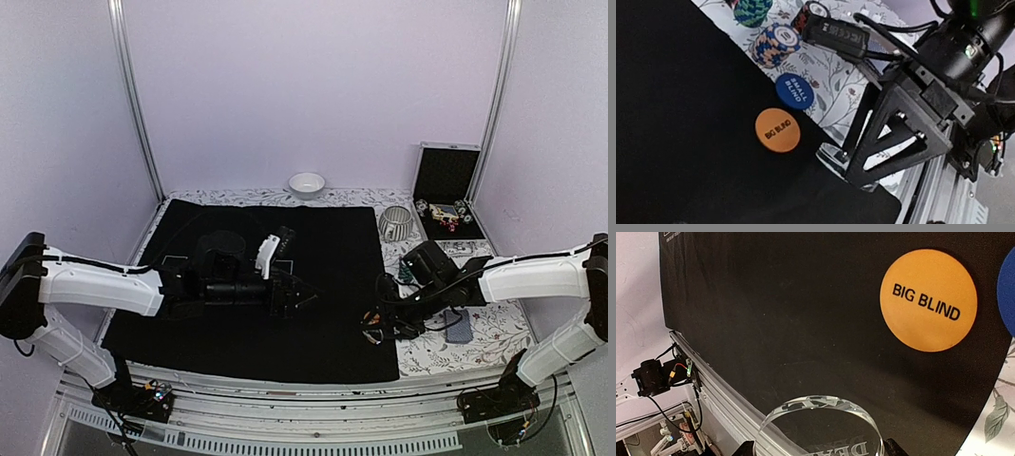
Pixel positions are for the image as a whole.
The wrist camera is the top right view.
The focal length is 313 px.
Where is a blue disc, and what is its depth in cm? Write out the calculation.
Pixel: (794, 90)
Endpoints: (779, 76), (810, 107)
Apparent size = √((810 - 779)² + (107 - 76)²) = 44 px
Real size ≈ 4.9 cm
Depth = focal length · real size / apparent size = 313 · 4.9 / 44 = 34.9 cm
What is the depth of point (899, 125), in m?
0.215
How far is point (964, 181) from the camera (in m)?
0.411
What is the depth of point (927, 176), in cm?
38.3
